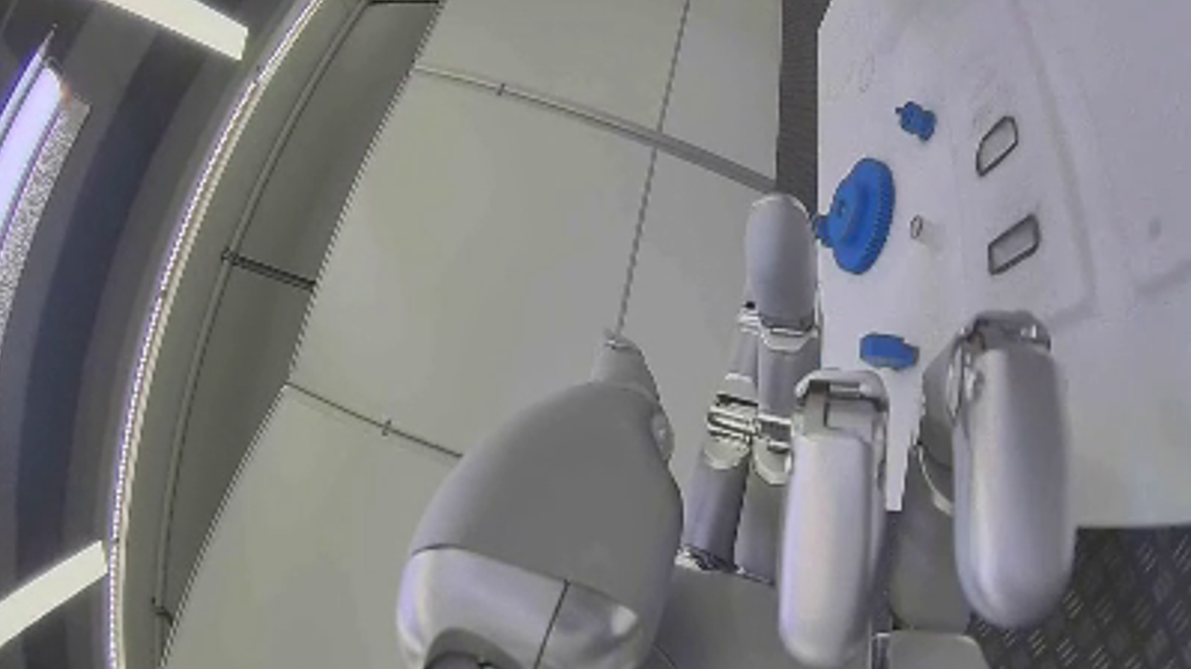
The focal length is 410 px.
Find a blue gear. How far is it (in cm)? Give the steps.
Pixel: (861, 210)
Edge pixels: (835, 257), (888, 174)
Span in the image = sqrt((888 - 835)^2 + (257 - 174)^2) = 98 px
Physical span ≈ 4.5 cm
Depth = focal length * physical span / span in the image = 410 * 4.5 / 98 = 18.8 cm
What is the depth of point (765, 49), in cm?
128.9
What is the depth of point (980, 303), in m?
0.123
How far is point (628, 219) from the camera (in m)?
1.185
